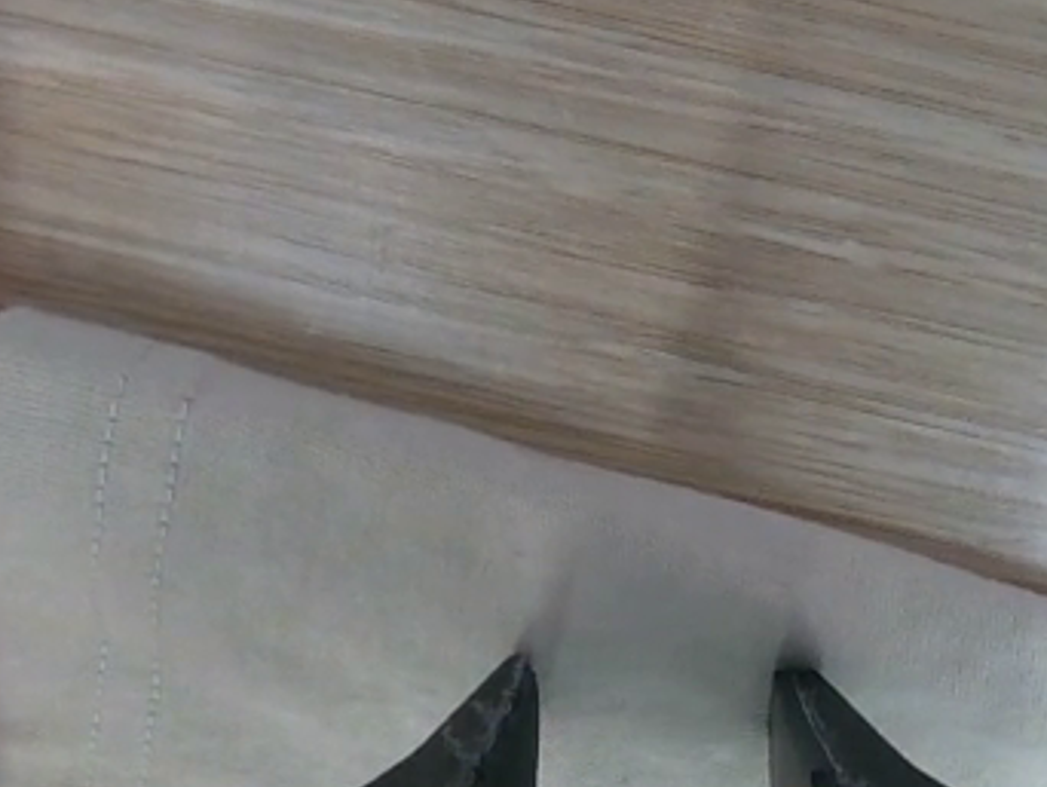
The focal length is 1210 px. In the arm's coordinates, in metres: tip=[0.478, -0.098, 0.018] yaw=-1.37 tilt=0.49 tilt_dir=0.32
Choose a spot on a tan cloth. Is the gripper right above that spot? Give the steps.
Tan cloth: at (240, 583)
Going straight down, the gripper lands at: (664, 674)
Error right in the image ≈ -0.055 m
Error up in the image ≈ 0.011 m
Image right, in the arm's axes = (cos(yaw), sin(yaw)) = (cos(-1.37), sin(-1.37)) = (0.199, -0.980)
Image up, in the arm's axes = (-sin(yaw), cos(yaw)) = (0.980, 0.199)
Move = error right × image right + error up × image up = -0.055 × (0.199, -0.980) + 0.011 × (0.980, 0.199) = (0.000, 0.056) m
New position = tip + move = (0.478, -0.098) + (0.000, 0.056) = (0.478, -0.042) m
Length of the move = √(0.000² + 0.056²) = 0.056 m
Lined up (within 0.02 m)? 0.056 ≥ 0.02, so no
